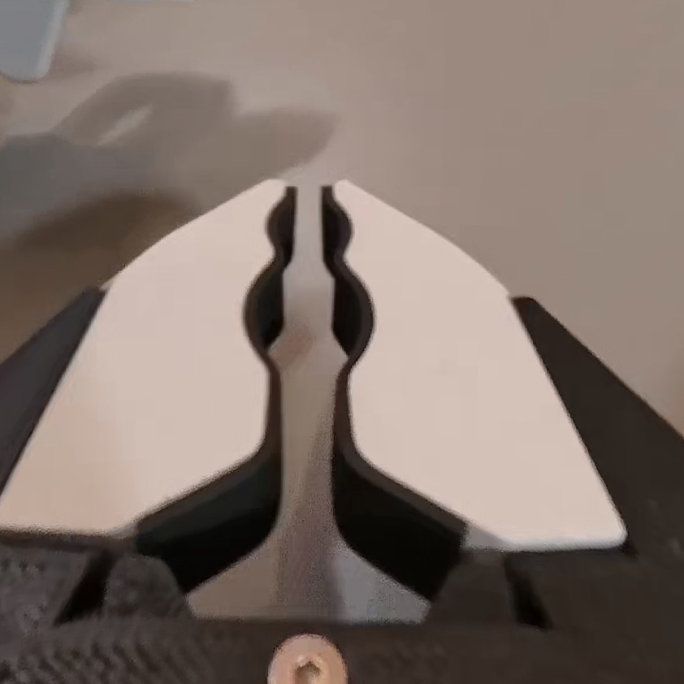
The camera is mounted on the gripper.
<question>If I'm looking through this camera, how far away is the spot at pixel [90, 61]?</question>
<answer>~267 millimetres</answer>
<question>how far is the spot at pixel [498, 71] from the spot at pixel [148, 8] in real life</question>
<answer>~165 millimetres</answer>
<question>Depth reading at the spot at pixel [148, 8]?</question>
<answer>~276 millimetres</answer>
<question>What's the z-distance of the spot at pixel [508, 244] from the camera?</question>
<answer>~198 millimetres</answer>
